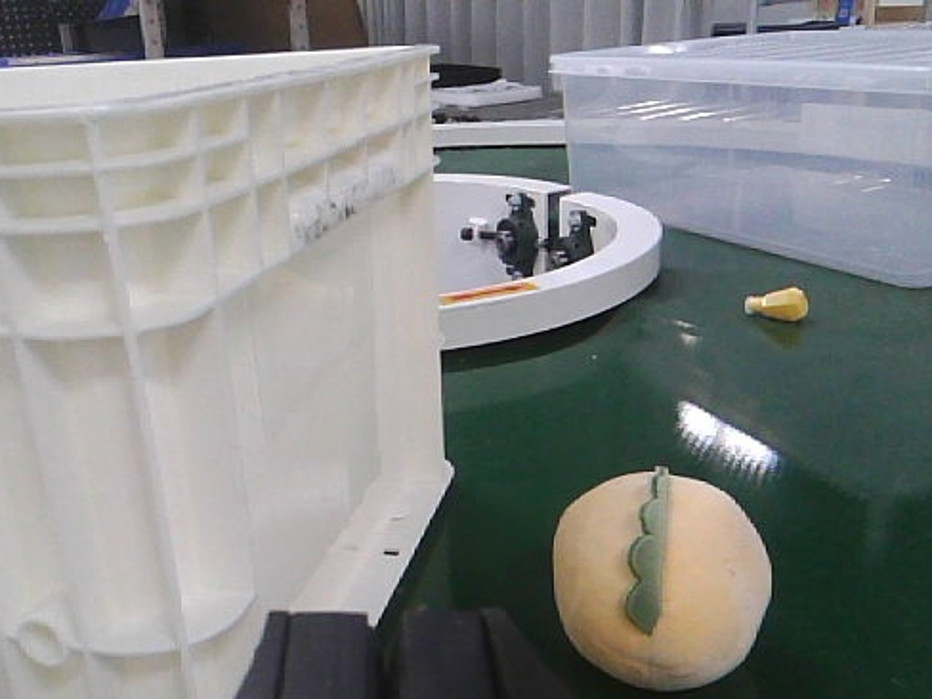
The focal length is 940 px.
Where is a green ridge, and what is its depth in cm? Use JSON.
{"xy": [648, 556], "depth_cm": 33.3}
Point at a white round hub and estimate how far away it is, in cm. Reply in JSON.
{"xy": [545, 247], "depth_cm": 111.0}
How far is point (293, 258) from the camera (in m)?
0.301
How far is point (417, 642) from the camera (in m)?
0.102
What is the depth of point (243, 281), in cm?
26.4
